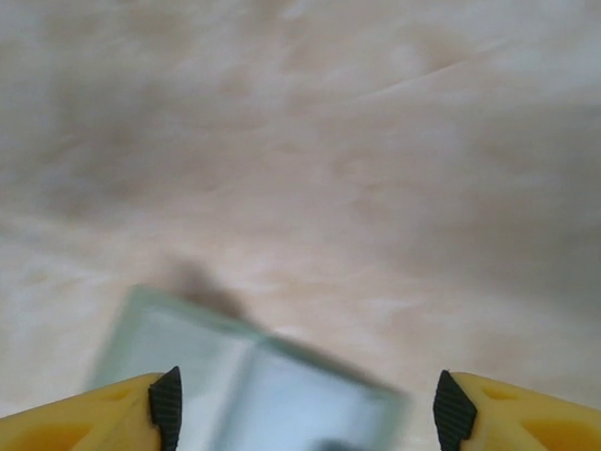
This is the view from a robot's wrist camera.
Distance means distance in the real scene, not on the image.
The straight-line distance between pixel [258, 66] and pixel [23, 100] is 0.22 metres.
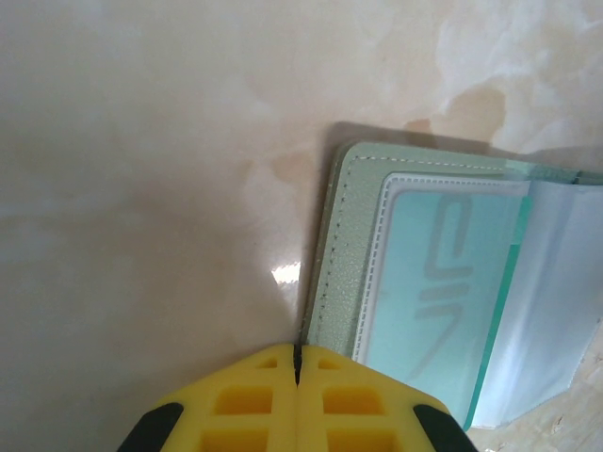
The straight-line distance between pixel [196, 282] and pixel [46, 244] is 0.03 metres.
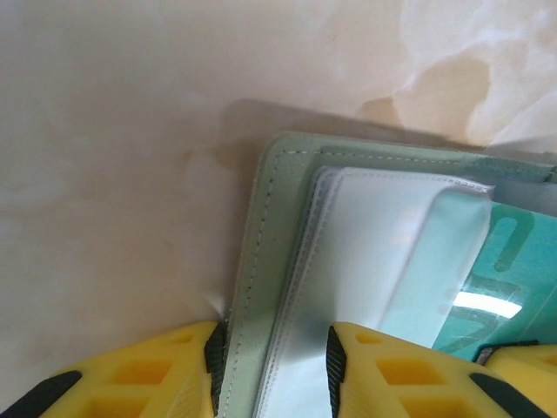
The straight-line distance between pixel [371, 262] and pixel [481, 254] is 0.03 metres.
